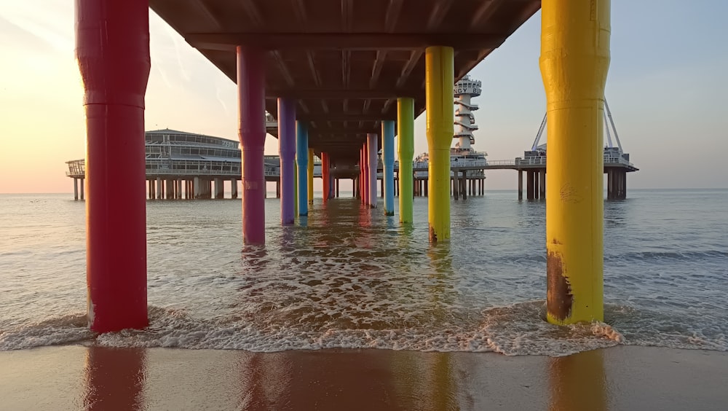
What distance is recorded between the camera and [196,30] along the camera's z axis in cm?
1213

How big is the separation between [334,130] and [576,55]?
30.1 metres

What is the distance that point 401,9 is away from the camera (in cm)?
1170

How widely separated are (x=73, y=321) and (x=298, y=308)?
92.6 inches

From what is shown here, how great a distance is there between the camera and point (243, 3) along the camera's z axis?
1080cm

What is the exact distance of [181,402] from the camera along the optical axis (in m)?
2.98

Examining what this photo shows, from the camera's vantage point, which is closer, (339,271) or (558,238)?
(558,238)

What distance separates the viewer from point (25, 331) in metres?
4.66

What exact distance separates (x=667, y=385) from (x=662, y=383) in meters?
0.04

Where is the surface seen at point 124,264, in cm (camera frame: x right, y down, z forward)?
(-232, 57, 461)

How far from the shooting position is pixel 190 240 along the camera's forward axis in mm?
14938

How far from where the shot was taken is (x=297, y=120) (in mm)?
28219

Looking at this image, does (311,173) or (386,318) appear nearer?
(386,318)

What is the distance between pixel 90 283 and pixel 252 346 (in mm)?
1795

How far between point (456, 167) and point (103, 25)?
6430 cm

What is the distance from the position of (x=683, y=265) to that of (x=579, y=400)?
845cm

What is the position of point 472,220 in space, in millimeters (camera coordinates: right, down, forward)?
(5729, 786, 25078)

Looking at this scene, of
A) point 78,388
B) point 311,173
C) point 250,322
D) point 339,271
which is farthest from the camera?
point 311,173

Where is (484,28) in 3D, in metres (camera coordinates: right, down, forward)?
(3.19, -4.69, 12.62)

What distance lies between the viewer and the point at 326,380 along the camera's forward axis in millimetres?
3338

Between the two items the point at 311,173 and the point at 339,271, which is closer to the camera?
the point at 339,271

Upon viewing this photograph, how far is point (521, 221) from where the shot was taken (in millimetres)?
24375

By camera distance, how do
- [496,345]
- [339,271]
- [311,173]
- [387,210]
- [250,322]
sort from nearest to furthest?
1. [496,345]
2. [250,322]
3. [339,271]
4. [387,210]
5. [311,173]
